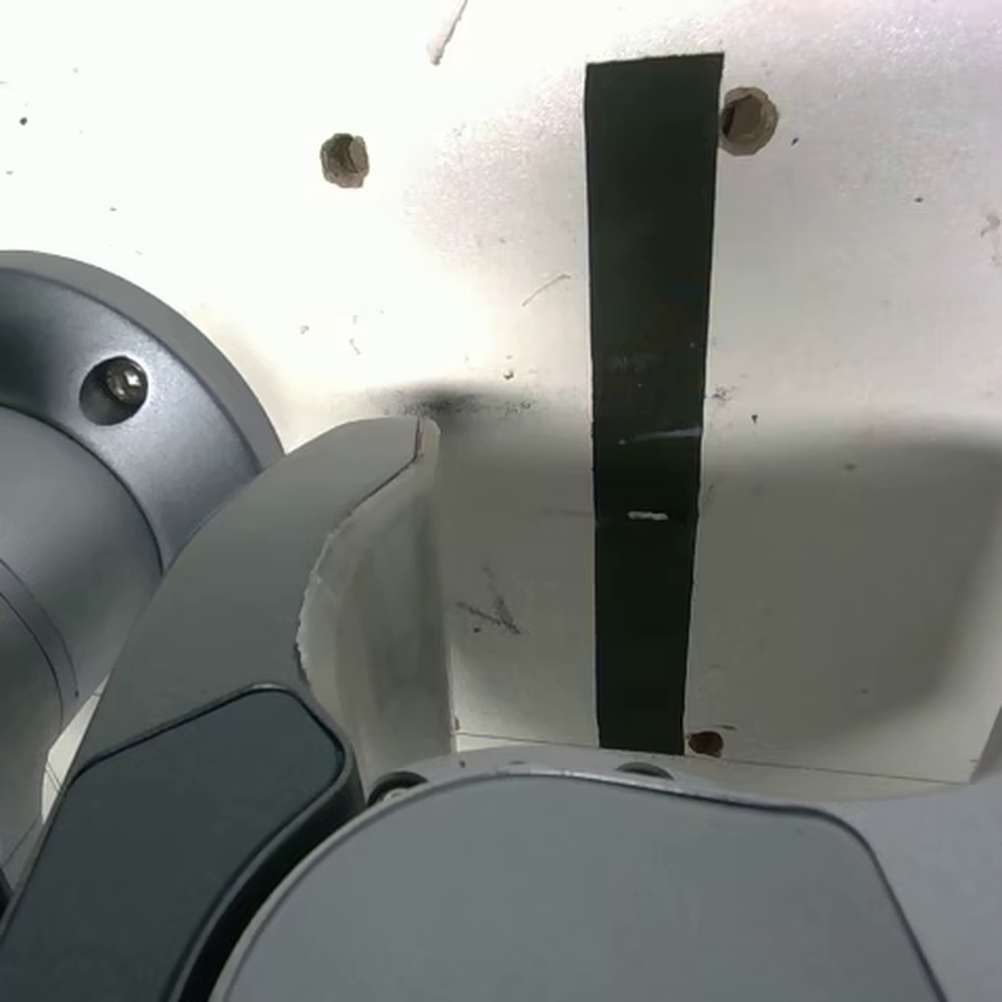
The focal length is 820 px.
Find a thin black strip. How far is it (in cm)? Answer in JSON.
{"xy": [650, 109], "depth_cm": 12.4}
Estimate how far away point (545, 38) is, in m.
0.122
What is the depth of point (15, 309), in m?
0.150
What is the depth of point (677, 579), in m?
0.168
